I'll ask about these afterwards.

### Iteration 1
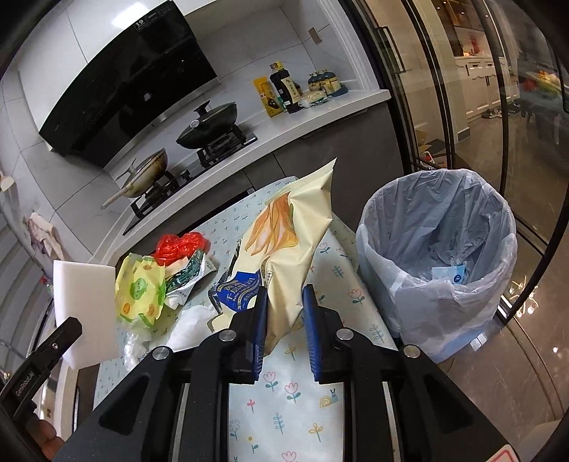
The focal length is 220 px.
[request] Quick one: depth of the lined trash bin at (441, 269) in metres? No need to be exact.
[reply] 0.41 metres
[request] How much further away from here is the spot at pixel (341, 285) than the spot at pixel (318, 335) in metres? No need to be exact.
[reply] 0.18 metres
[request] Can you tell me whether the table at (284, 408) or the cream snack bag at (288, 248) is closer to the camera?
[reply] the cream snack bag

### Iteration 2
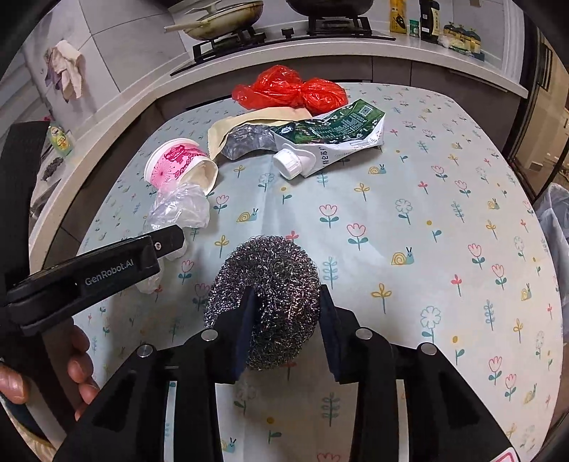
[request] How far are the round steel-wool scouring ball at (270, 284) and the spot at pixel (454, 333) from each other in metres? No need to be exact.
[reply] 0.13 metres
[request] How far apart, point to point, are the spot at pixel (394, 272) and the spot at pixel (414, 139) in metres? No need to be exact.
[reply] 0.18 metres
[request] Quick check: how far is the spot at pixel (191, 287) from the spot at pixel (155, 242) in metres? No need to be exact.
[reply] 0.06 metres

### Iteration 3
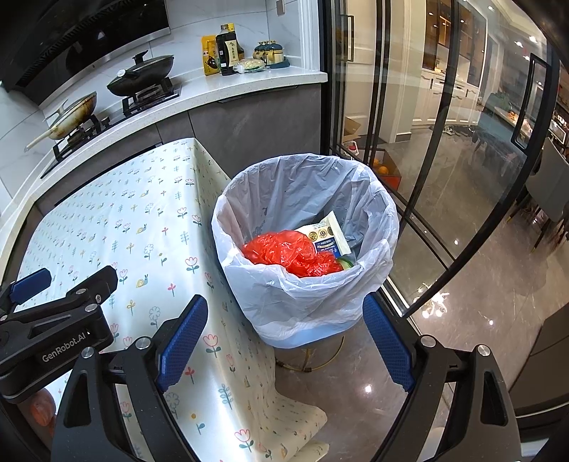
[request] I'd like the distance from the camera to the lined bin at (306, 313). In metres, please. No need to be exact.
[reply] 0.27 metres
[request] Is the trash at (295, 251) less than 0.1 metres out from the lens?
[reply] no
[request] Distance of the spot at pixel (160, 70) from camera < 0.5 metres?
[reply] no
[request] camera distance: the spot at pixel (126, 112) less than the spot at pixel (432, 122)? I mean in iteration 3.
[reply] no
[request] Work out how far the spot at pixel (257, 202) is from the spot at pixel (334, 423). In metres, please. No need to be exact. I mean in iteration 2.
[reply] 0.20 metres
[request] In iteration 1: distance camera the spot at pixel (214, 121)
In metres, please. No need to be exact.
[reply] 0.77 metres
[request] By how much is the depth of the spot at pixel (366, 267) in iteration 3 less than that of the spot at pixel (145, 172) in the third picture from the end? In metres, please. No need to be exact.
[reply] 0.59 metres
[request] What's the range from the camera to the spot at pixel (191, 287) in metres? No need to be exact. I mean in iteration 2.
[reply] 0.17 metres
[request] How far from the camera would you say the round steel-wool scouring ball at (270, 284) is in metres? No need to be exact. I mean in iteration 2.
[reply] 0.12 metres
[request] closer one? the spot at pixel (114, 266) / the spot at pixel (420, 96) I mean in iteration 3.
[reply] the spot at pixel (114, 266)
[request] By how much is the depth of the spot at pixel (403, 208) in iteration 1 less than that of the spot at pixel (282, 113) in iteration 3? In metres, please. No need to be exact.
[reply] 0.37 metres
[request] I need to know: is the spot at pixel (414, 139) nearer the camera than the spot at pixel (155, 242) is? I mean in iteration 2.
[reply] no
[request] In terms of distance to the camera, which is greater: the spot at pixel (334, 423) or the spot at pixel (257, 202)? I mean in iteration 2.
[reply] the spot at pixel (257, 202)
